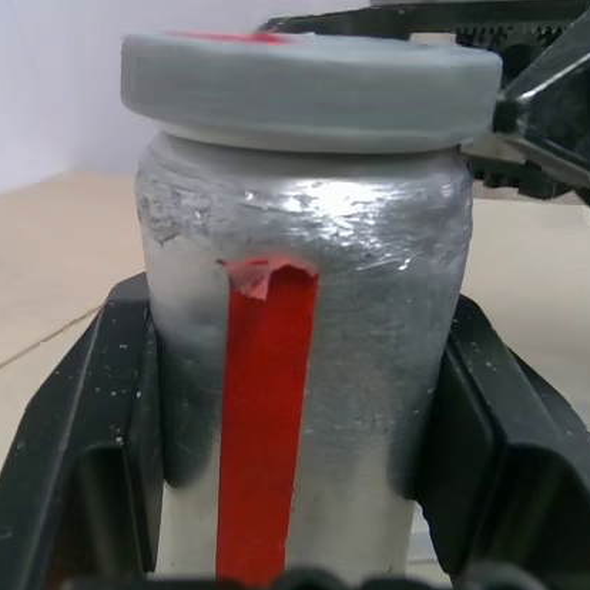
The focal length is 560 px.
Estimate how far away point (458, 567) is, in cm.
6.7
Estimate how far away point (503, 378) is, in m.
0.066
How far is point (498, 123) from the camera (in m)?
0.065
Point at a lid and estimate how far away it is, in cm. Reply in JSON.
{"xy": [308, 83], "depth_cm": 5.4}
